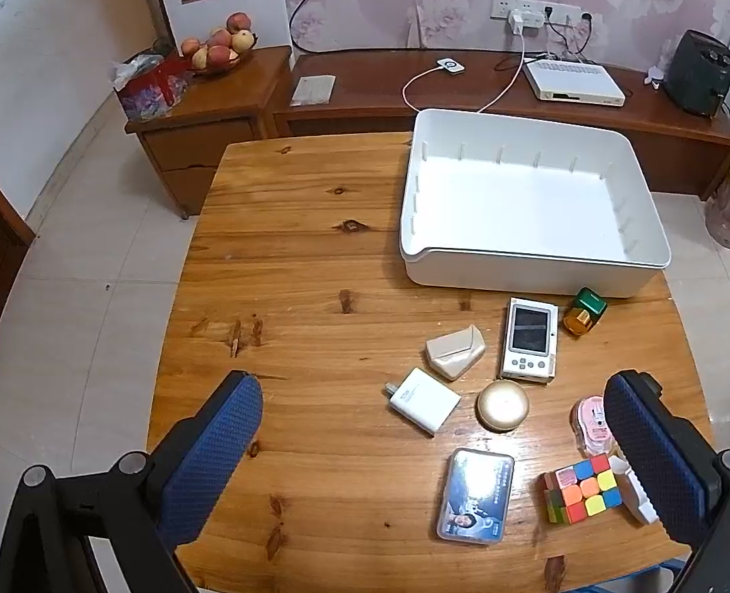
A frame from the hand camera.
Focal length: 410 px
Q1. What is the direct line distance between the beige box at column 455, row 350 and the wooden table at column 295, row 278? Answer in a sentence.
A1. distance from the beige box at column 455, row 350 to the wooden table at column 295, row 278 is roughly 206 millimeters

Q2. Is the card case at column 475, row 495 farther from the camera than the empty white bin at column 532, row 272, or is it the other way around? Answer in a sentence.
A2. Looking at the card case at column 475, row 495 and the empty white bin at column 532, row 272, the one further back is the empty white bin.

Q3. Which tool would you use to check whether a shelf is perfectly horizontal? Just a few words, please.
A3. A spirit level

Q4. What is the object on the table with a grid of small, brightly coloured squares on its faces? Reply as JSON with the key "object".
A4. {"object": "puzzle cube"}

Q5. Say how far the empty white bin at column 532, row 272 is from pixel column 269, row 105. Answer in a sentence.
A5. The segment joining the empty white bin at column 532, row 272 and pixel column 269, row 105 has a length of 983 millimeters.

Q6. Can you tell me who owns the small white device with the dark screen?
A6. No, I can't tell who owns it from a photo.

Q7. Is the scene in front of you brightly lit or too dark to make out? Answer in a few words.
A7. Brightly lit

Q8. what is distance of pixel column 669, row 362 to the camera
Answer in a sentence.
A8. In camera coordinates, pixel column 669, row 362 has a depth of 375 millimeters.

